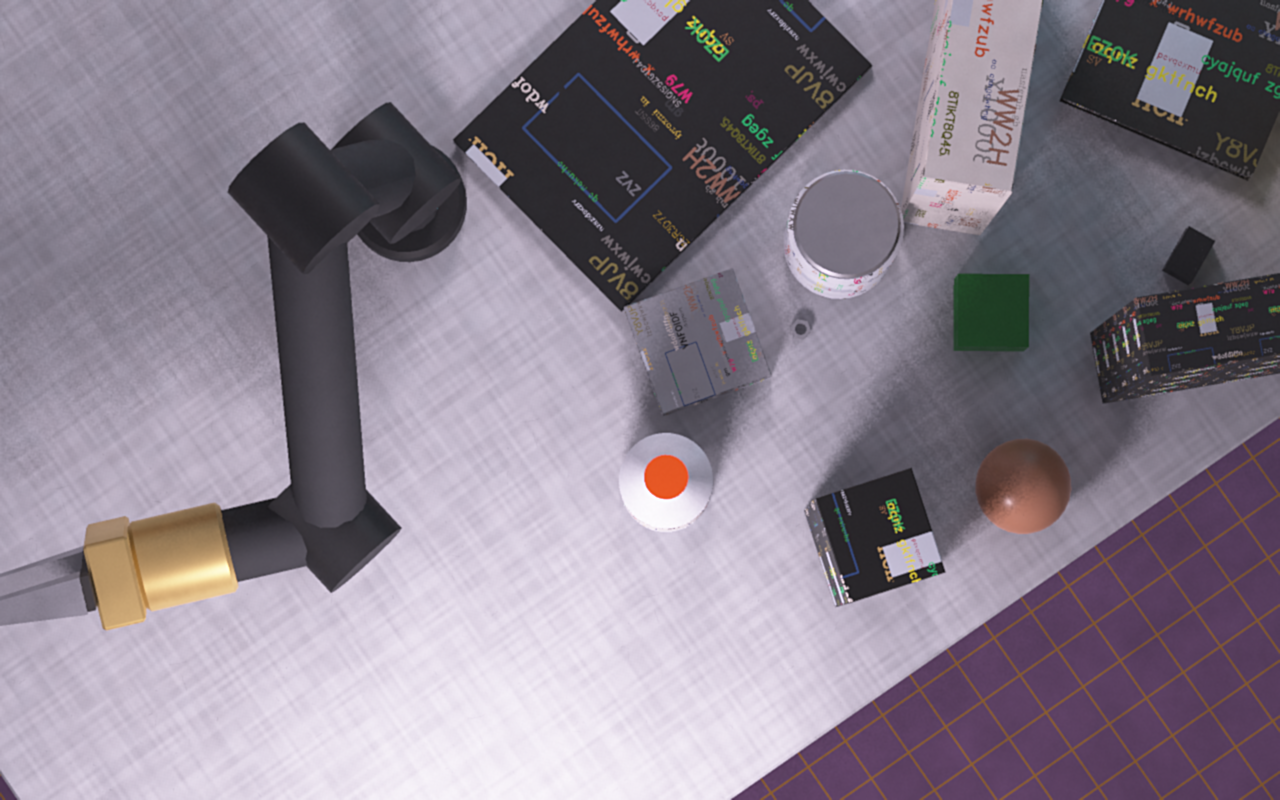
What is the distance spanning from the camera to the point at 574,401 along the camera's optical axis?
2.80m

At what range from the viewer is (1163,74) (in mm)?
2794

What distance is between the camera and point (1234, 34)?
110.08 inches

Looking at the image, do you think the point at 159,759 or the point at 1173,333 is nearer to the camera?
the point at 1173,333

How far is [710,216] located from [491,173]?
6.23 inches

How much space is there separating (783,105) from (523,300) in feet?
0.76

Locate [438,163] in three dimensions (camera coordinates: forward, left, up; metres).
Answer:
(2.615, 0.133, 0.156)

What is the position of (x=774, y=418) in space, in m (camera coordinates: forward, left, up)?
(2.798, -0.095, -0.013)

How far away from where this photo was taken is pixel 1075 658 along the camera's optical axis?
11.480 feet

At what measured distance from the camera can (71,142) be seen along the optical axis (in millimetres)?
2814

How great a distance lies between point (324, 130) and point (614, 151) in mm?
208

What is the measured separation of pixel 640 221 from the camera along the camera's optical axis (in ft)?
9.18

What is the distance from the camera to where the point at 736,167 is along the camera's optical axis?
279.9 cm

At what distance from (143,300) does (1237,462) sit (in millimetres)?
1136

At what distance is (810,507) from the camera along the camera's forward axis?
2.68 meters

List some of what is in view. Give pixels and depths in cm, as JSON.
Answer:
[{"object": "block", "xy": [1188, 255], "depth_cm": 278.3}, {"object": "ball", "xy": [1023, 486], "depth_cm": 272.7}]

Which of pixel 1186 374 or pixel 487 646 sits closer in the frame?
pixel 1186 374
